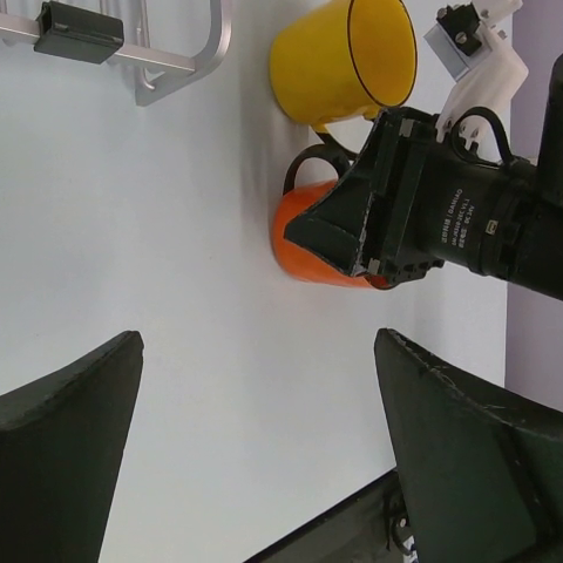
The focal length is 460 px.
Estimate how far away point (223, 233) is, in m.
0.345
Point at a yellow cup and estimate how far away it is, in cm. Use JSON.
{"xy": [344, 63], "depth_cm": 31.2}
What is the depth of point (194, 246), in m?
0.328
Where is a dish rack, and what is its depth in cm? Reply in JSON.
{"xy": [69, 32], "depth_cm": 18.7}
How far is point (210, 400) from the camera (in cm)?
34.5
